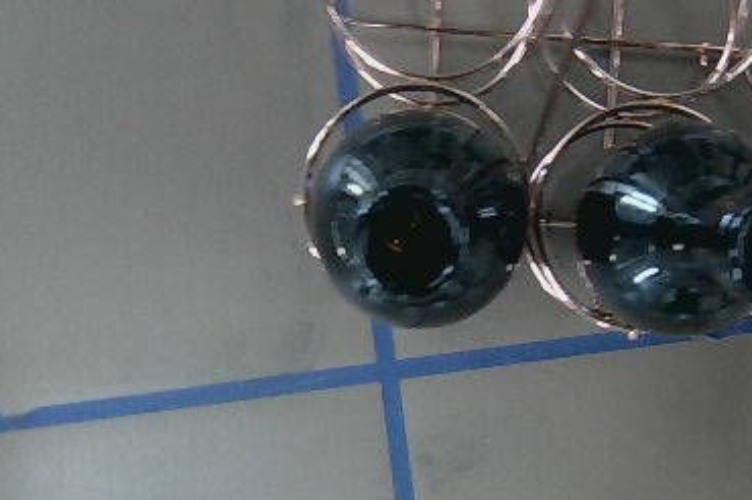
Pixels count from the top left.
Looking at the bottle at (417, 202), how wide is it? About 7.0 centimetres, judging by the image.
